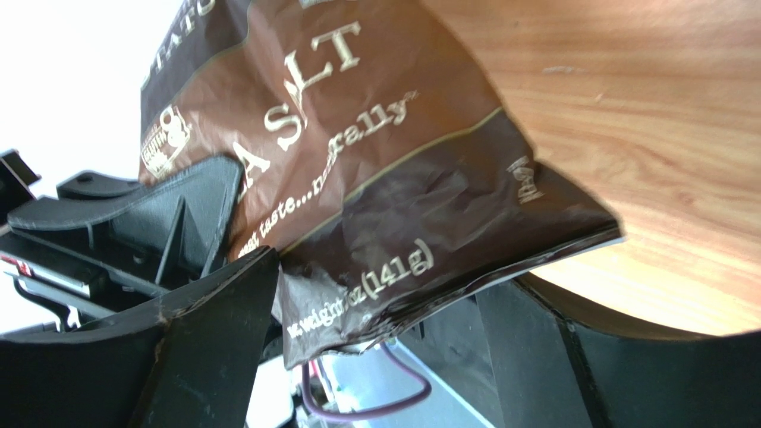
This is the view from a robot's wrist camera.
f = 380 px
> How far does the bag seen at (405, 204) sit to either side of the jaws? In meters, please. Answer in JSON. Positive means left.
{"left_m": -0.009}
